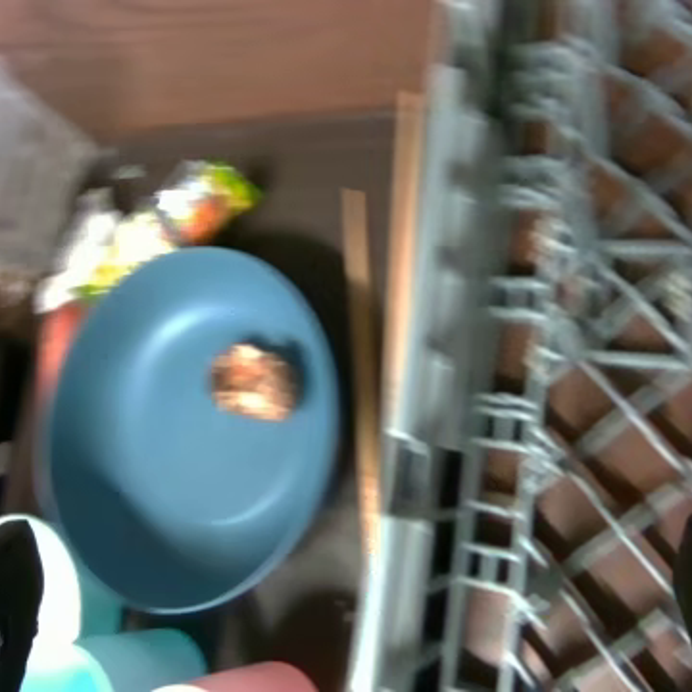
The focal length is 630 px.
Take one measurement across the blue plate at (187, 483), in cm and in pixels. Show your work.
Real size ~ 20.2 cm
Edges: (135, 606), (251, 258)
Size in pixels = sqrt((251 - 135)**2 + (606 - 258)**2) = 367 px
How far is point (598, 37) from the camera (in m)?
0.319
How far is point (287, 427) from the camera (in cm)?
36.9
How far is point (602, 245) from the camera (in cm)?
30.4
